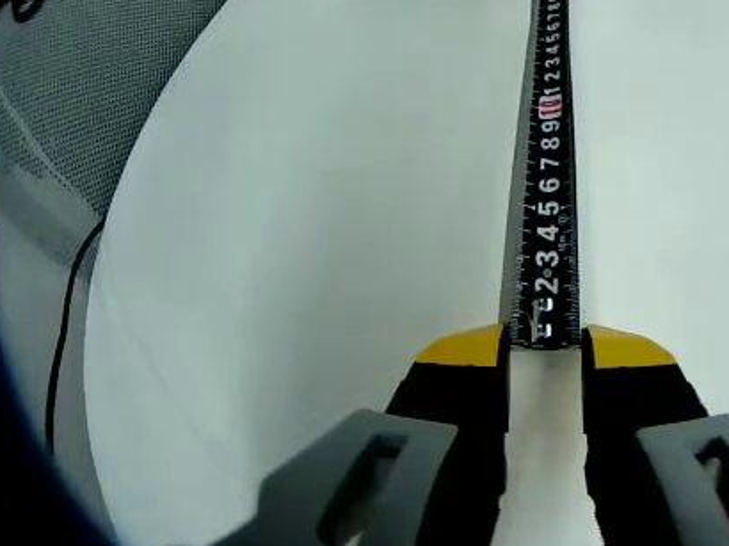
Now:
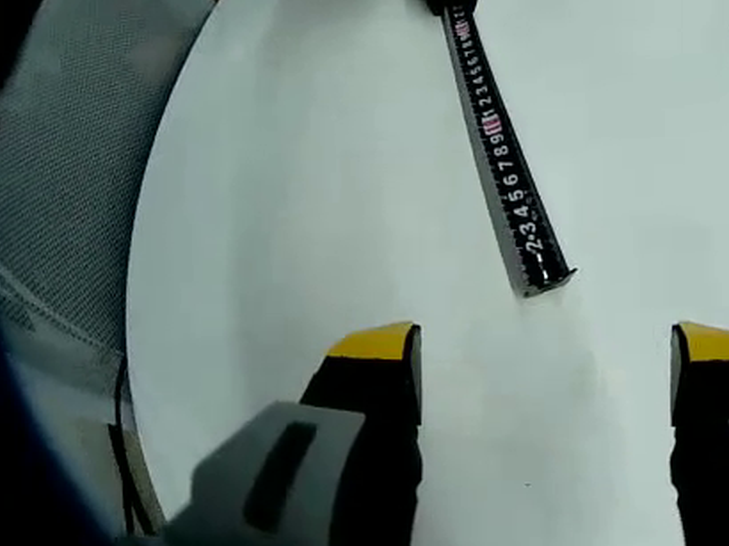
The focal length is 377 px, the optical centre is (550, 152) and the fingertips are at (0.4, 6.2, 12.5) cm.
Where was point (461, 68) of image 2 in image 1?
[537, 32]
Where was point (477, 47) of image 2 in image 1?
[563, 12]
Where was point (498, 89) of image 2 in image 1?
[570, 65]
